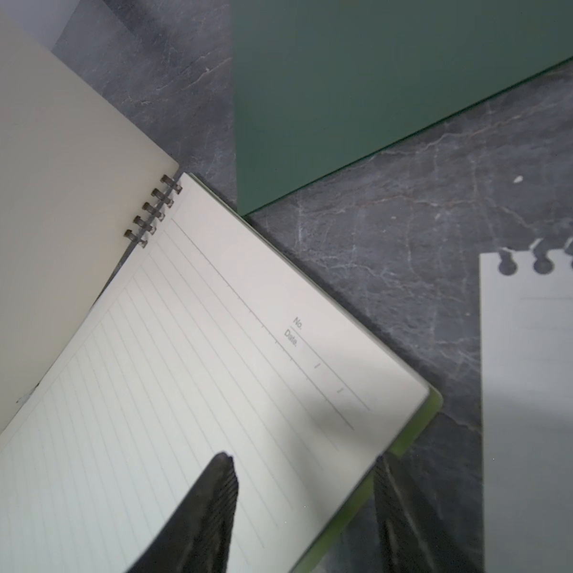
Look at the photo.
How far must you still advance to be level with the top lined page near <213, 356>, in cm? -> 5.4 centimeters.
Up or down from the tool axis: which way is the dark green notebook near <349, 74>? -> Up.
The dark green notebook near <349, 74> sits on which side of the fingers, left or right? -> Right.
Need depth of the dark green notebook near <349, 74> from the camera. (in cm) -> 16.7 centimeters.
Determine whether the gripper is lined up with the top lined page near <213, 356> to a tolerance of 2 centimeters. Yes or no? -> No.
